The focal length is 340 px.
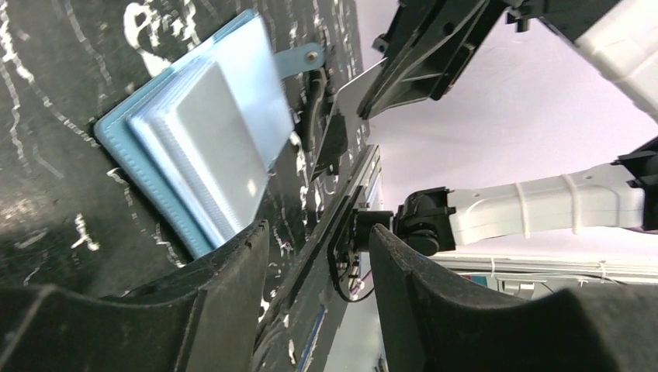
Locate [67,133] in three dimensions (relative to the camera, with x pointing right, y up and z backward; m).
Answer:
(-0.095, 0.021, -0.124)

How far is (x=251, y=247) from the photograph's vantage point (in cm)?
11.5

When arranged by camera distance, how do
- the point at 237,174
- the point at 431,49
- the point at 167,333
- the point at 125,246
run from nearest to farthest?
the point at 167,333 < the point at 125,246 < the point at 237,174 < the point at 431,49

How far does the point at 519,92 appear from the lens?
616mm

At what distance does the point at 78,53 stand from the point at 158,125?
3.8cm

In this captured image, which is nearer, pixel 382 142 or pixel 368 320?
pixel 368 320

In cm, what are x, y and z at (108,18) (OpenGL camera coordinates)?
(-9.1, 7.3, -14.1)

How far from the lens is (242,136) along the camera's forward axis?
210 millimetres

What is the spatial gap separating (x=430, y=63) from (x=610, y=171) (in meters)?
0.271

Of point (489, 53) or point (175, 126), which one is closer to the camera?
point (175, 126)

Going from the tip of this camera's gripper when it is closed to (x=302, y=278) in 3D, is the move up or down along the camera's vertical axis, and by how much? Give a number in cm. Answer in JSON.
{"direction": "down", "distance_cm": 7.3}

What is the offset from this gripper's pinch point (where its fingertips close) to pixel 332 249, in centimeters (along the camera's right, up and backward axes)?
(1.4, -5.8, -26.8)

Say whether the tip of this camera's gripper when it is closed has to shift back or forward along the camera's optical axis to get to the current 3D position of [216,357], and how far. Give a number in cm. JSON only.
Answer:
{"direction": "back", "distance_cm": 6.9}

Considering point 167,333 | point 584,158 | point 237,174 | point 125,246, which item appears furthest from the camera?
point 584,158

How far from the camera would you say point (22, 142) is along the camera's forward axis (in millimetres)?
110

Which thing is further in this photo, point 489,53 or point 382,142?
point 382,142

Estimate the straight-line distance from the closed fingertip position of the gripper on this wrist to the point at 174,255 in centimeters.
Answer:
8.0

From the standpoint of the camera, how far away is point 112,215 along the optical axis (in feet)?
0.461

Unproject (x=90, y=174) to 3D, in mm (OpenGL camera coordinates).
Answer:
(-92, 6, -132)

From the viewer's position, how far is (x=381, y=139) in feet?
2.393

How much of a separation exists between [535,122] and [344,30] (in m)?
0.407

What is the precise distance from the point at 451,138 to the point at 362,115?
0.507 m

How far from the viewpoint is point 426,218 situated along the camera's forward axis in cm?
43.6

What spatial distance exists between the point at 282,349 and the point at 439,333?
26.6 centimetres

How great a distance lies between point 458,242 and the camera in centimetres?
43.0

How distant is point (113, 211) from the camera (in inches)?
5.56

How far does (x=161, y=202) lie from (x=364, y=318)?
51.3cm
